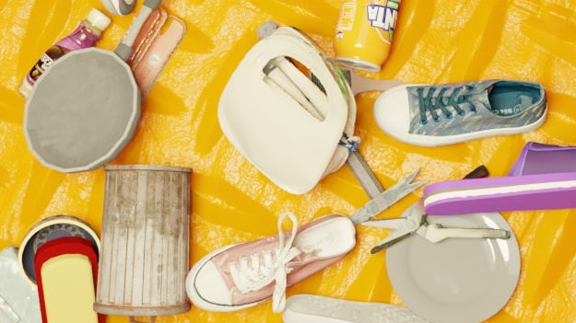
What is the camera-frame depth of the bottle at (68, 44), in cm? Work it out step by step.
Opposite edges: (19, 94), (106, 14)
Actual span across the view ≈ 17.1 cm
Span in the image = sqrt((106 - 19)^2 + (94 - 14)^2) = 118 px
Focal length ≈ 850 px
Depth = focal length * actual span / span in the image = 850 * 17.1 / 118 = 123.2 cm
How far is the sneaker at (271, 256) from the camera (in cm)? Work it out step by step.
Opposite edges: (196, 307), (354, 223)
Actual span across the view ≈ 23.4 cm
Span in the image = sqrt((354 - 196)^2 + (307 - 223)^2) = 179 px
Depth = focal length * actual span / span in the image = 850 * 23.4 / 179 = 111.1 cm
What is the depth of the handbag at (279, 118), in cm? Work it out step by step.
Opposite edges: (241, 59), (346, 161)
Actual span across the view ≈ 19.4 cm
Span in the image = sqrt((346 - 241)^2 + (161 - 59)^2) = 146 px
Depth = focal length * actual span / span in the image = 850 * 19.4 / 146 = 112.9 cm
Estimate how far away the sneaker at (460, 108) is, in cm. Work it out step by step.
Opposite edges: (374, 115), (547, 106)
Actual span across the view ≈ 23.1 cm
Span in the image = sqrt((547 - 374)^2 + (115 - 106)^2) = 173 px
Depth = focal length * actual span / span in the image = 850 * 23.1 / 173 = 113.5 cm
